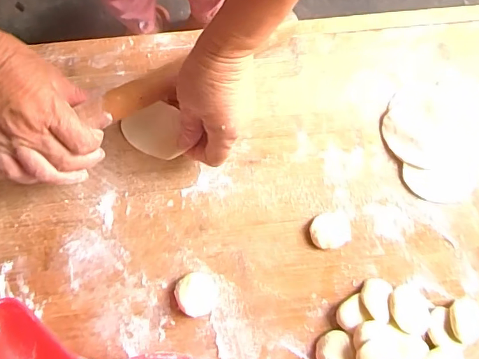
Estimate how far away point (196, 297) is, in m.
0.376
